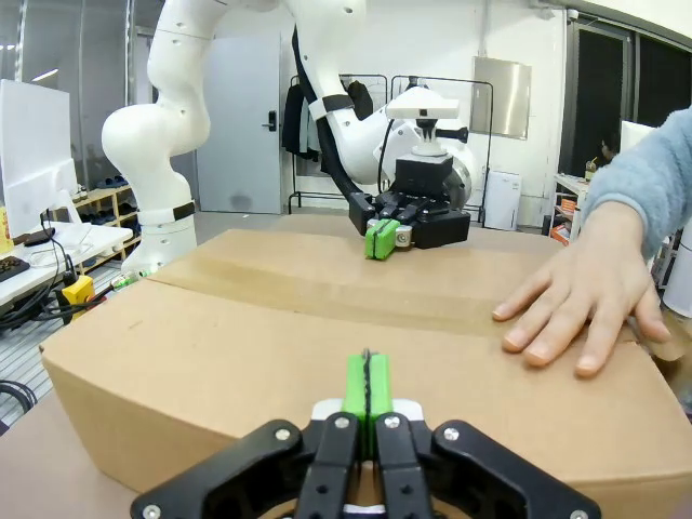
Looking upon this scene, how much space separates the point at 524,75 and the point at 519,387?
13.939 ft

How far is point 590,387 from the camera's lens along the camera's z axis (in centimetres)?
16.1

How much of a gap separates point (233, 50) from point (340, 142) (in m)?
3.83

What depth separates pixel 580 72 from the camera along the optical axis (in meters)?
3.35

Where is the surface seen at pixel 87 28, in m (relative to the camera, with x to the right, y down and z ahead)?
(-2.129, -1.953, 2.212)

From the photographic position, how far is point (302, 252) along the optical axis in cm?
33.2

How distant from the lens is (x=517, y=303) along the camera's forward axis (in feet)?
0.75

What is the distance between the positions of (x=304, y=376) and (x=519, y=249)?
0.58 meters

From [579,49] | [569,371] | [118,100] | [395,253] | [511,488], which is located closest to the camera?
[511,488]

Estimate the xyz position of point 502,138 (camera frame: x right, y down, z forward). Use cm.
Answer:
(165.5, -134.4, 370.5)

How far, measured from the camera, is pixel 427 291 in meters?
0.27

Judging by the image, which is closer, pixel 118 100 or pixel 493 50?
pixel 118 100

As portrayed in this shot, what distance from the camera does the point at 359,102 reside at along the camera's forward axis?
11.596ft

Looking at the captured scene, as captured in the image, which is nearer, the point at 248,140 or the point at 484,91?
the point at 484,91

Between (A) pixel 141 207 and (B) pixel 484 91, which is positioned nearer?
(A) pixel 141 207

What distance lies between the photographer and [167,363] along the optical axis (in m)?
0.18

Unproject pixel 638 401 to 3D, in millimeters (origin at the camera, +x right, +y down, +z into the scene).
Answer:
(148, 69, 146)

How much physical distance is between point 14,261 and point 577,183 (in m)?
3.45

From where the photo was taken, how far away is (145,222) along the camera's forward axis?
2.170ft

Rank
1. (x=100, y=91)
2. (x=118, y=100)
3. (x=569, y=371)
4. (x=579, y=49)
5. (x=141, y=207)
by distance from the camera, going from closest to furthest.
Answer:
(x=569, y=371) < (x=141, y=207) < (x=100, y=91) < (x=118, y=100) < (x=579, y=49)

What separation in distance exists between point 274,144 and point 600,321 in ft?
13.16

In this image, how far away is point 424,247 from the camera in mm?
345

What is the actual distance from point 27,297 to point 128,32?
3289 mm
